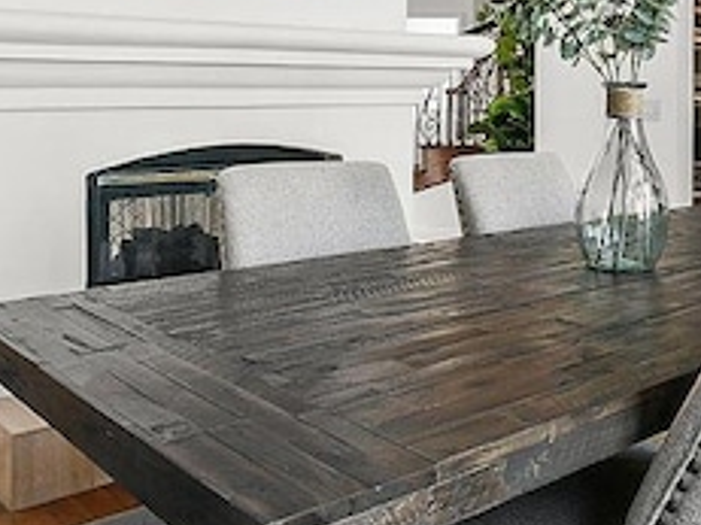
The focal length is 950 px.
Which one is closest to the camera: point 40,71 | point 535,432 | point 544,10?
point 535,432

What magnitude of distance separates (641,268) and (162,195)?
1833mm

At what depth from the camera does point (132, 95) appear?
3.11 m

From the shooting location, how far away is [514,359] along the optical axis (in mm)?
1351

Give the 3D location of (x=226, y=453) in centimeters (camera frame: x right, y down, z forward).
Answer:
(-12, 19, 104)

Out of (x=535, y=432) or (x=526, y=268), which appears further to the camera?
(x=526, y=268)

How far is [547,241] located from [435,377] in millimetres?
1118

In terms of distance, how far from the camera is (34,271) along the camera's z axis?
301 centimetres

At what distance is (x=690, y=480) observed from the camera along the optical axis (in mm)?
1066

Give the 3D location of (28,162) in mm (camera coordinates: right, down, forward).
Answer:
(-946, -313, 2948)

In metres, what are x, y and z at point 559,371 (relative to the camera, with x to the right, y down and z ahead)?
(0.29, 0.14, 1.29)

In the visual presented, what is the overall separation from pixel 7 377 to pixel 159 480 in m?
0.50

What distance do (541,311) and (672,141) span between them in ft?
11.3

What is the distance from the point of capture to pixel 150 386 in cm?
126

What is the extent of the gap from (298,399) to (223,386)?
0.35 feet

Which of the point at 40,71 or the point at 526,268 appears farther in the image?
the point at 40,71

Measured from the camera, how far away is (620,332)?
1.48 meters

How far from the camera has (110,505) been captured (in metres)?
2.71

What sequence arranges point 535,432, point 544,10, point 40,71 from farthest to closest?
point 40,71, point 544,10, point 535,432

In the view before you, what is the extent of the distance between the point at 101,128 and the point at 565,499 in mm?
2108

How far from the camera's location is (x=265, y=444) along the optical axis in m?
1.06

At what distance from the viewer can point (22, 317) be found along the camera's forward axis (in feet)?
5.27
